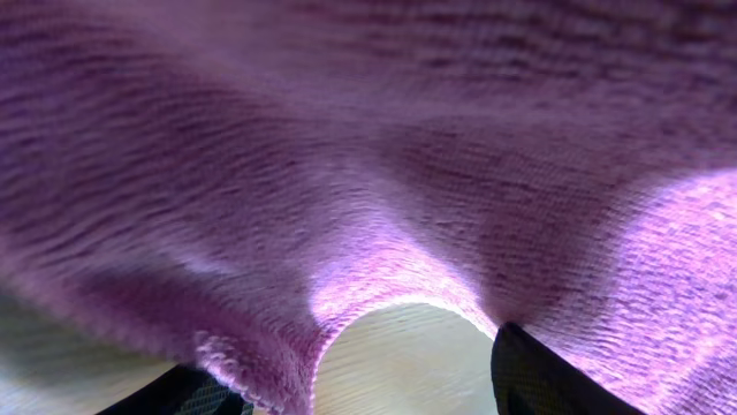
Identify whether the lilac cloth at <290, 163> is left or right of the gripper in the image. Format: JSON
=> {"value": "left"}
